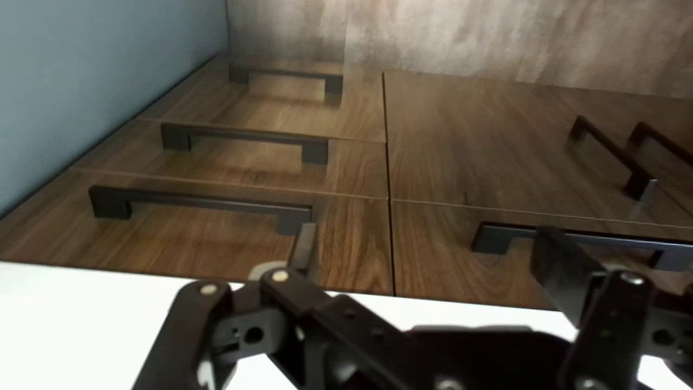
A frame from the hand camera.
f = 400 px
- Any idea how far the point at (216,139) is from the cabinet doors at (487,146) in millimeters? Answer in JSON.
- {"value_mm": 417}
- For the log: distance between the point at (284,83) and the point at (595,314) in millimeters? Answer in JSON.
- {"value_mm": 791}
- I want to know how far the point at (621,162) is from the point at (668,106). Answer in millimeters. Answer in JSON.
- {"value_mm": 419}
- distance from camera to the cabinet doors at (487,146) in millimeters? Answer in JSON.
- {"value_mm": 631}
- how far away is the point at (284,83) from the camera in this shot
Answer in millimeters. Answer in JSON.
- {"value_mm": 815}
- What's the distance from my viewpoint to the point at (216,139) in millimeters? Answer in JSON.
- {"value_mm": 583}
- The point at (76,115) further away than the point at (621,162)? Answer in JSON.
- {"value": false}
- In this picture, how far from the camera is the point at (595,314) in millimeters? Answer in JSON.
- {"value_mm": 92}
